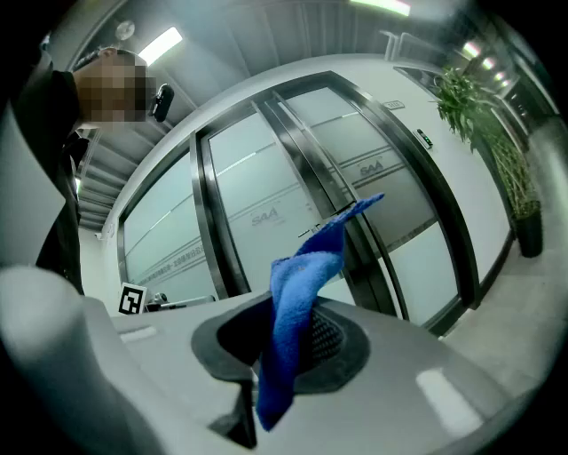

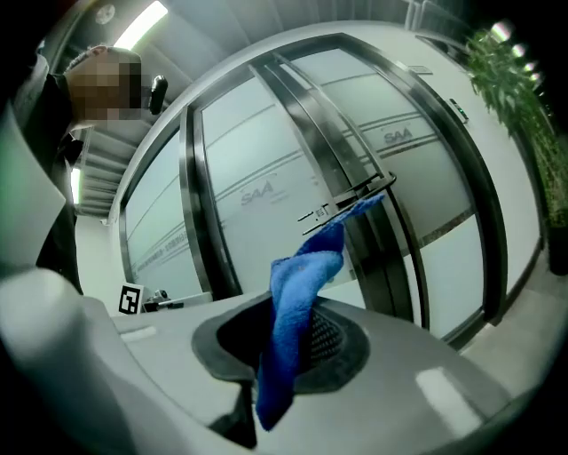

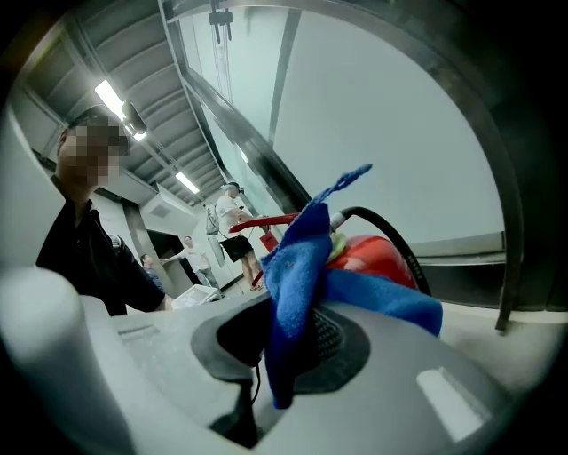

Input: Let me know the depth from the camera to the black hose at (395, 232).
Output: 0.138m.
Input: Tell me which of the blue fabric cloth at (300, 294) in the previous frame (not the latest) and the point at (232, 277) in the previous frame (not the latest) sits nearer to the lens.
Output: The blue fabric cloth at (300, 294) in the previous frame (not the latest).
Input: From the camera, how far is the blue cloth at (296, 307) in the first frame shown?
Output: 0.082m.
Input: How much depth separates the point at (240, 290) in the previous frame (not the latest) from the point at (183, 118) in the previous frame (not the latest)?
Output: 0.161m.
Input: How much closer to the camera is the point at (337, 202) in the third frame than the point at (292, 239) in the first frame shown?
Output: 0.334m.
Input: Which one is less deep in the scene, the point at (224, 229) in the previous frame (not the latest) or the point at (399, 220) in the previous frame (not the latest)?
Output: The point at (399, 220) in the previous frame (not the latest).
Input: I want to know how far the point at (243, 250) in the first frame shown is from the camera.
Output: 0.871m.
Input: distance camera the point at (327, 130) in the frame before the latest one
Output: 0.576m.
